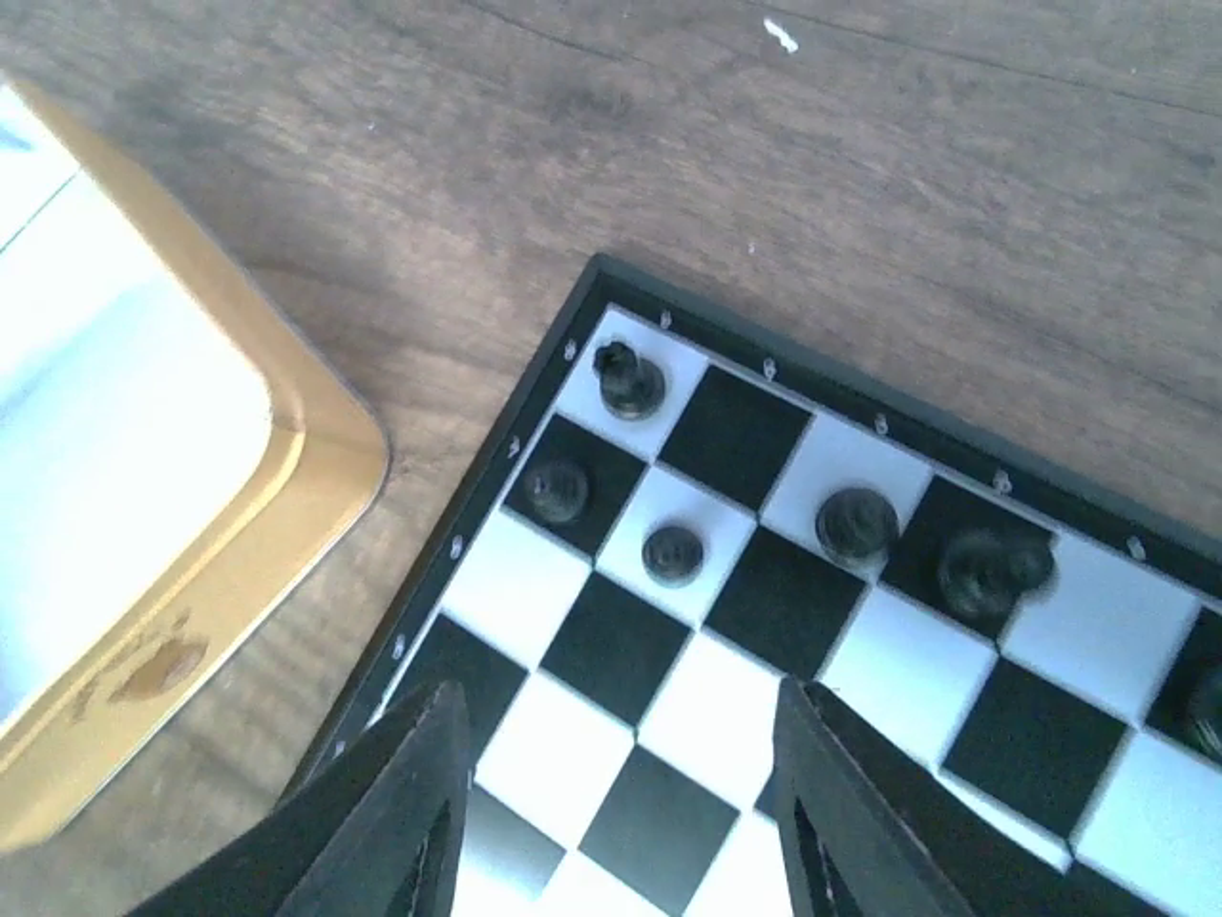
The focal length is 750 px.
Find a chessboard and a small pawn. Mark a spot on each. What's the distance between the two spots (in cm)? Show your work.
Chessboard: pixel (697, 514), depth ≈ 19.4 cm
Small pawn: pixel (558, 486), depth ≈ 20.0 cm
Difference across the image ≈ 3.7 cm
Depth difference = 20.0 − 19.4 = 0.6 cm
Straight-line distance = √(difference across the image² + depth difference²) = √(3.7² + 0.6²) = 3.7 cm
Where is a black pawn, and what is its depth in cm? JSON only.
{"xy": [631, 381], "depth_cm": 18.0}
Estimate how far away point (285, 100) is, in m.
0.270
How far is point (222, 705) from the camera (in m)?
0.232
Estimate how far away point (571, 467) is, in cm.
20.3
